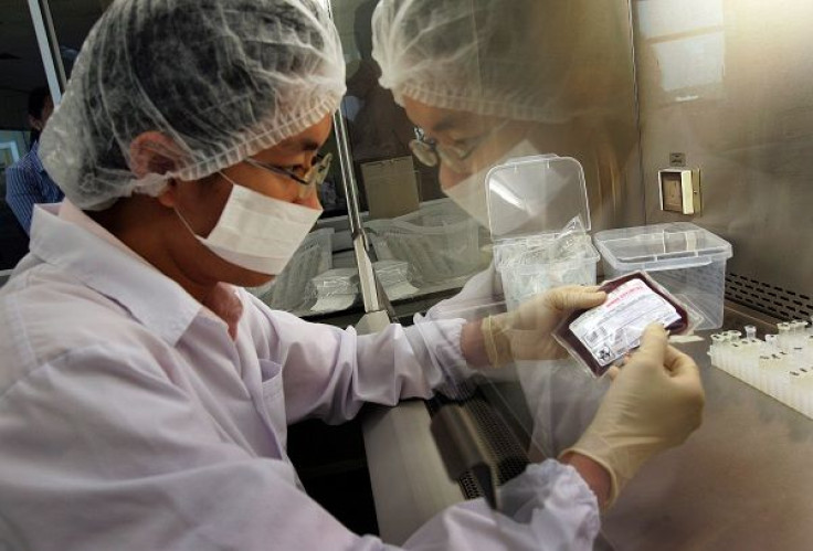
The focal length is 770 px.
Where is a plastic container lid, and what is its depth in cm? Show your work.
Location: (661, 247)
Opposite edges: (599, 247), (730, 246)
Size in pixels = sqrt((730 - 599)^2 + (247 - 246)^2) = 131 px
True size: about 17.0 cm
Distance from the camera = focal length * true size / size in pixels = 770 * 17.0 / 131 = 99.9 cm
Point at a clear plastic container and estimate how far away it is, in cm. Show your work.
Location: (538, 224)
Opposite edges: (535, 156), (542, 292)
Size in pixels = sqrt((542 - 535)^2 + (292 - 156)^2) = 136 px
True size: about 19.2 cm
Distance from the camera = focal length * true size / size in pixels = 770 * 19.2 / 136 = 108.7 cm
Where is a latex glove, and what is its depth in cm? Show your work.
Location: (644, 409)
Opposite edges: (606, 506), (682, 353)
Size in pixels = sqrt((682 - 606)^2 + (506 - 353)^2) = 171 px
True size: about 14.1 cm
Distance from the camera = focal length * true size / size in pixels = 770 * 14.1 / 171 = 63.5 cm
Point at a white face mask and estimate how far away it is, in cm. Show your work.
Location: (257, 230)
Opposite edges: (190, 231), (313, 226)
Size in pixels = sqrt((313 - 190)^2 + (231 - 226)^2) = 123 px
True size: about 11.5 cm
Distance from the camera = focal length * true size / size in pixels = 770 * 11.5 / 123 = 72.0 cm
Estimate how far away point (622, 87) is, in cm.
112.0
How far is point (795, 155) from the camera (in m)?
0.844
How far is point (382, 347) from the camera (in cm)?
93.4
